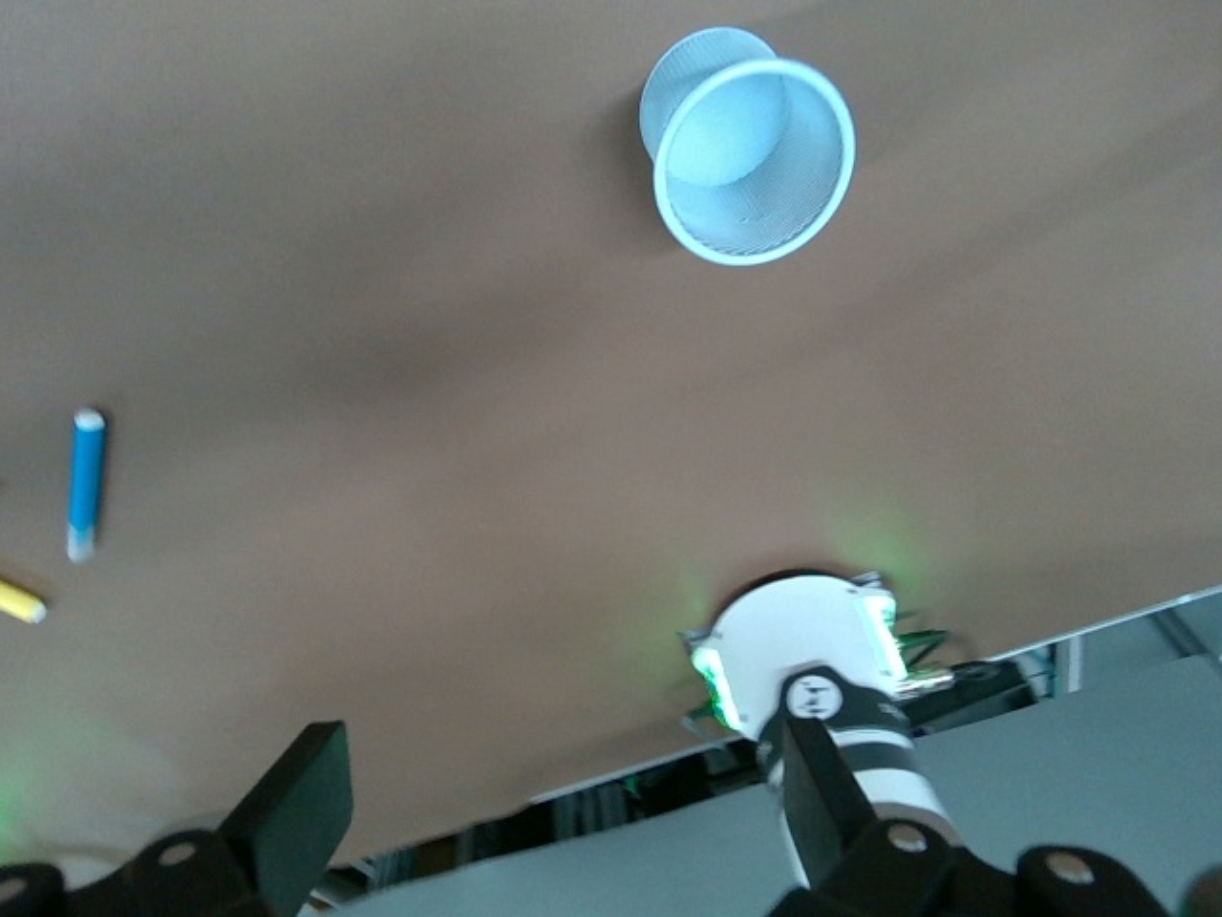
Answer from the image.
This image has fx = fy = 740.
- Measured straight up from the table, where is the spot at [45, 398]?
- It's 0.0 cm up.
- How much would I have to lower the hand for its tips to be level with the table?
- The tips are 33.0 cm up.
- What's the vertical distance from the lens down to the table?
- The camera is at 42.0 cm.
